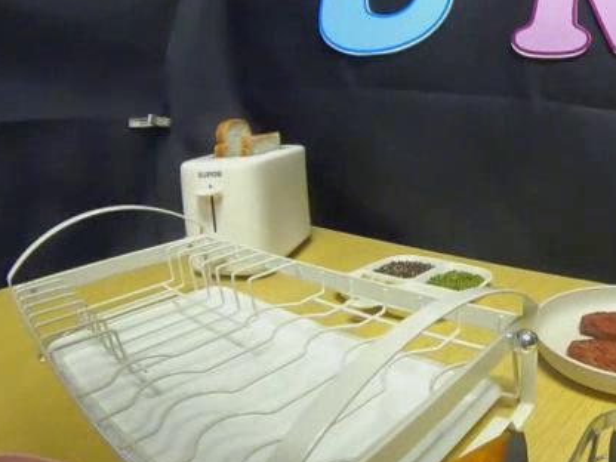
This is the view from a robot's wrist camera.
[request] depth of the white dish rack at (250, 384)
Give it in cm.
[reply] 35.7
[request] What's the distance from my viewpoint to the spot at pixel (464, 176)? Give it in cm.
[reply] 69.6
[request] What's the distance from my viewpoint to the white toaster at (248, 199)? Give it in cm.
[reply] 60.6
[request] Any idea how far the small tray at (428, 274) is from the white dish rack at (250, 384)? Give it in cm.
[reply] 30.5
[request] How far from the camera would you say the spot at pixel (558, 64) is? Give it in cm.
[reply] 56.7
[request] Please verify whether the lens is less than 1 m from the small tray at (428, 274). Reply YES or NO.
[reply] YES.
